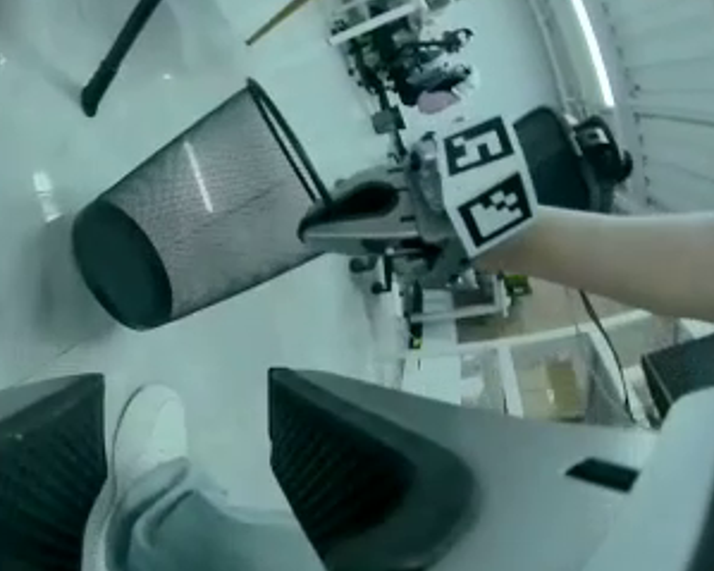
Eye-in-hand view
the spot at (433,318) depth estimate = 320.1 cm.
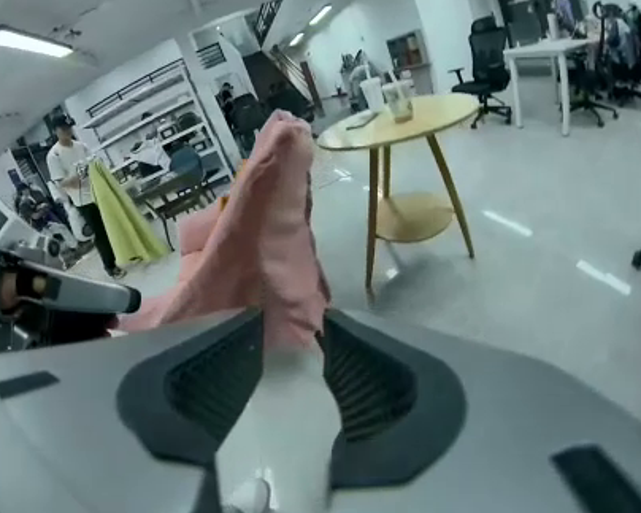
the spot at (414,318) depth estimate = 93.2 cm.
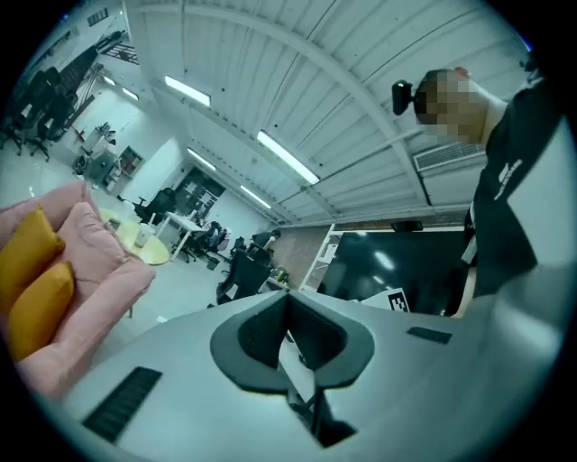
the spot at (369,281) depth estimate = 84.5 cm.
